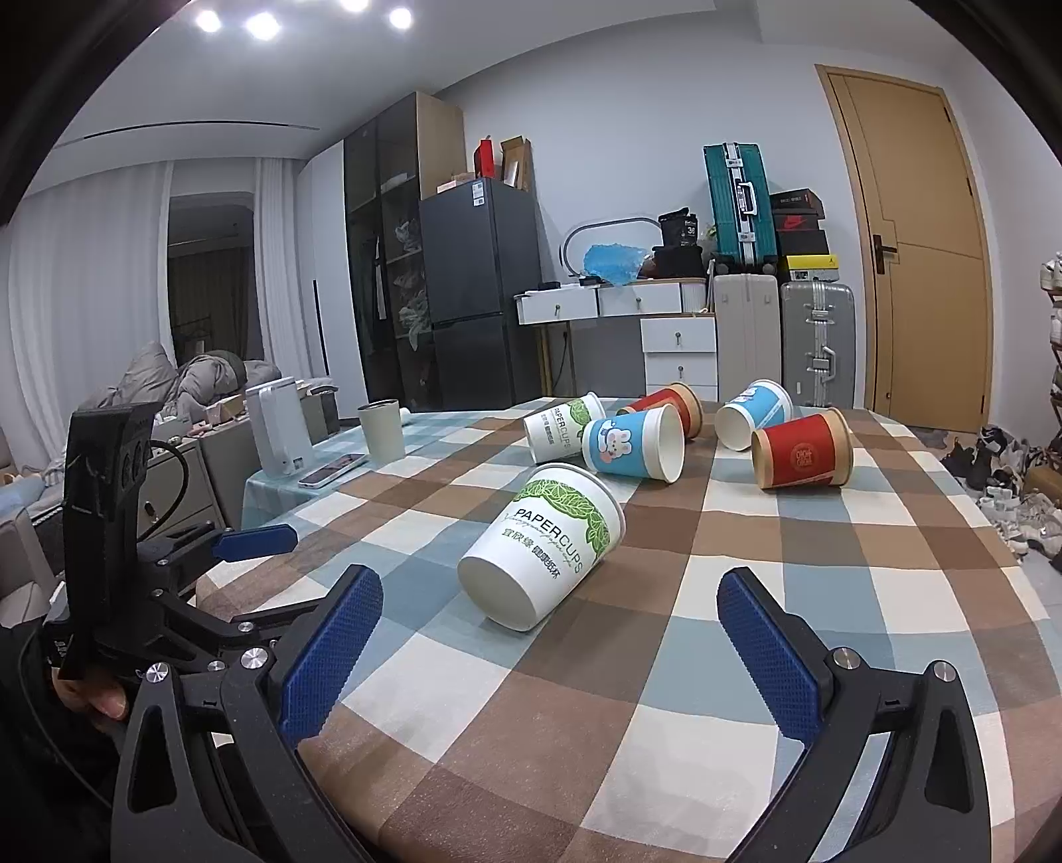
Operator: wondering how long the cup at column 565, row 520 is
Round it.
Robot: Taking its longest dimension, the cup at column 565, row 520 measures about 10 centimetres.
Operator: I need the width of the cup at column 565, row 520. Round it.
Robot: The physical width of the cup at column 565, row 520 comes out to 6 centimetres.
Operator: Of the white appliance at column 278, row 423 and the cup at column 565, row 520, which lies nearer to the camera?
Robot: Of the cup at column 565, row 520 and the white appliance at column 278, row 423, the one nearer the lens is the cup.
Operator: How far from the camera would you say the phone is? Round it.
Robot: The phone appears at a camera distance of 86 centimetres.
